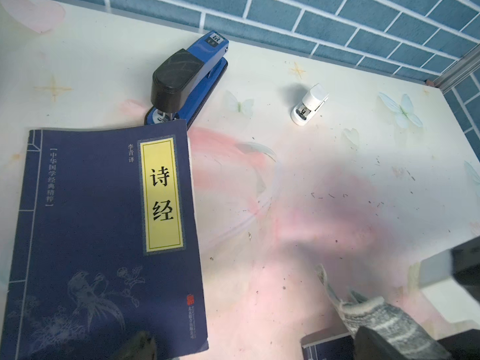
Trimming one side off the image so that the book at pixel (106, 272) is cut out, which side goes, the right or left?
Answer:
Left
Panning a tight window horizontally from the blue stapler toward the book: is that a pan to the left or right?
Answer:
Left
To approach the blue stapler from its side facing away from the gripper, should you come in from the left or right, in the camera's view?
Answer:
Left
If you scatter-plot the objects' pixel coordinates on matplotlib's default y-up axes without inverting them, which of the blue stapler or the book is plotted higher?
Answer:
The book
